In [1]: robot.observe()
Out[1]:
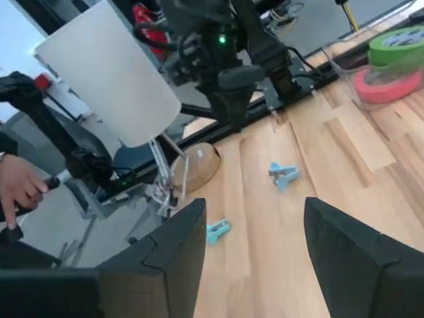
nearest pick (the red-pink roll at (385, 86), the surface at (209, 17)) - The surface at (209, 17)
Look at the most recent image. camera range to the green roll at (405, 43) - 49 centimeters
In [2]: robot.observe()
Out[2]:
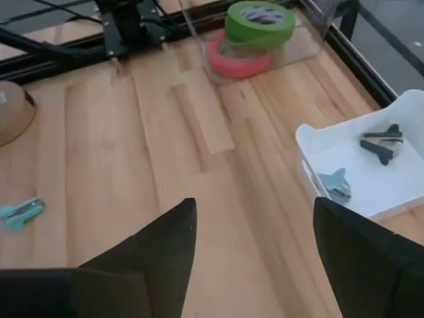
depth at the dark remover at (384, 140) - 40 centimeters
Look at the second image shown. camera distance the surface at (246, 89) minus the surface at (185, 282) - 43 centimeters
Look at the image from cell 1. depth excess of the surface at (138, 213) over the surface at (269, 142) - 157 centimeters
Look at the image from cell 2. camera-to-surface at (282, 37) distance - 48 centimeters
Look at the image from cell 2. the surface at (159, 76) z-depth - 57 centimeters
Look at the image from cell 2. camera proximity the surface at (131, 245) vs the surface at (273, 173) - The surface at (131, 245)
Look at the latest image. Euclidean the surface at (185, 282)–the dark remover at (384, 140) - 41 centimeters
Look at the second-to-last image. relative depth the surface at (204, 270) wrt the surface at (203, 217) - 42 centimeters
